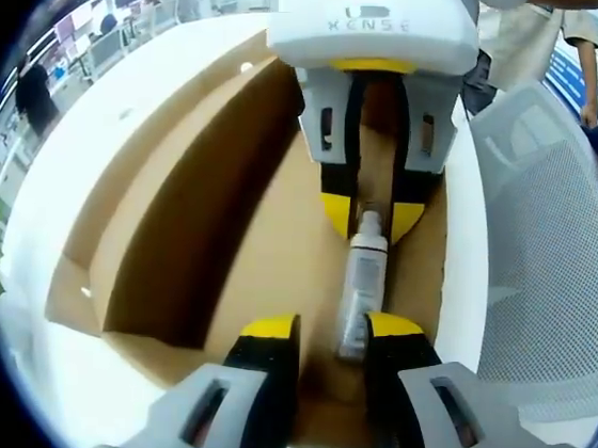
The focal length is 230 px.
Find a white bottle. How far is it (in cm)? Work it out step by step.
Position in the image: (365, 269)
Endpoints: (345, 282), (384, 289)
Apparent size = sqrt((384 - 345)^2 + (289 - 282)^2) = 40 px
Physical size ≈ 2.7 cm
Depth = focal length * physical size / apparent size = 230 * 2.7 / 40 = 15.5 cm
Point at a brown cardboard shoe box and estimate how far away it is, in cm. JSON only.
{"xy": [202, 235], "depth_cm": 14.3}
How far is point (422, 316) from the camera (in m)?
0.098
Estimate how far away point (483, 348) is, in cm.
17.2
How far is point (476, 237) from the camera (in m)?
0.208
